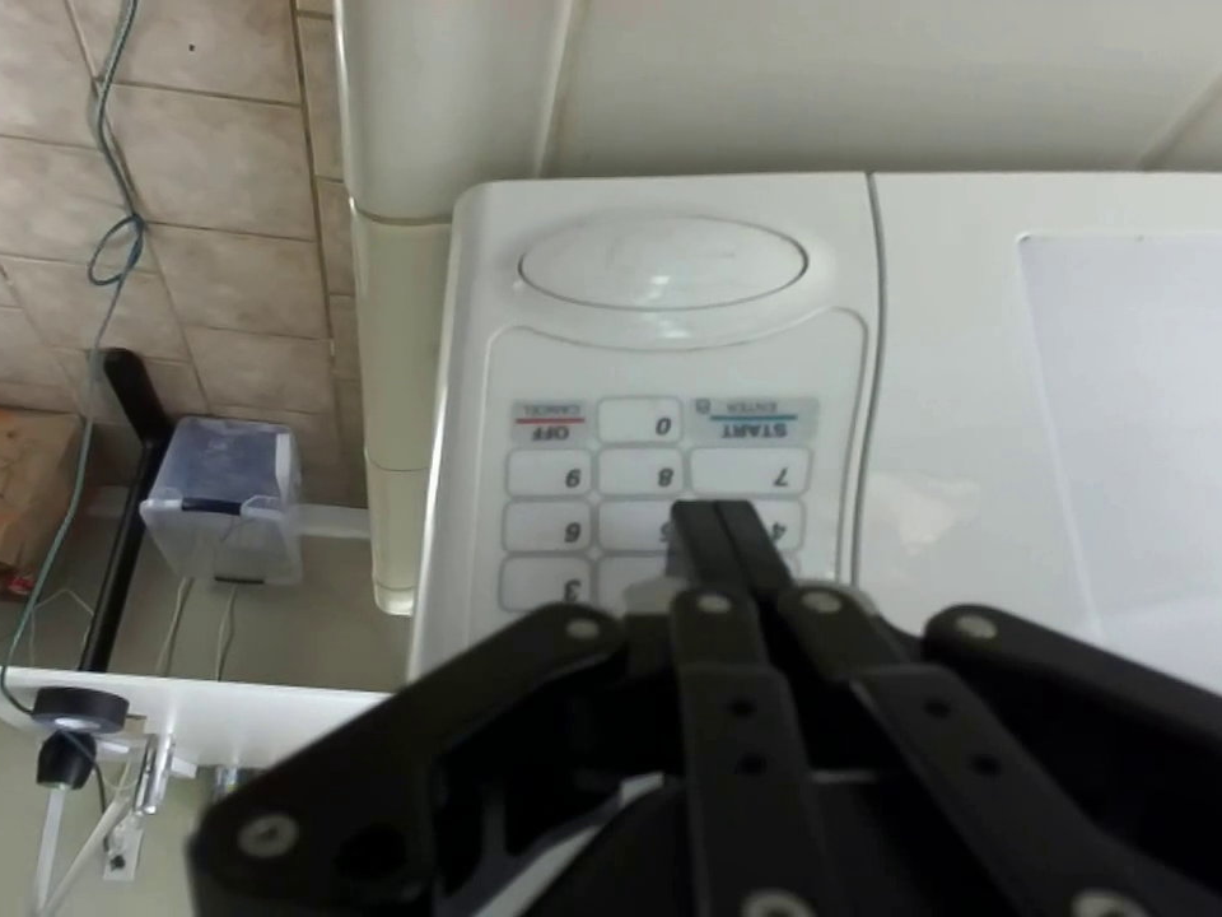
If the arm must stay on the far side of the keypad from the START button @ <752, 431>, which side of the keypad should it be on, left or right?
left

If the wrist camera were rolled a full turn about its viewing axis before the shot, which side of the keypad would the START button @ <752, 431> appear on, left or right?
right

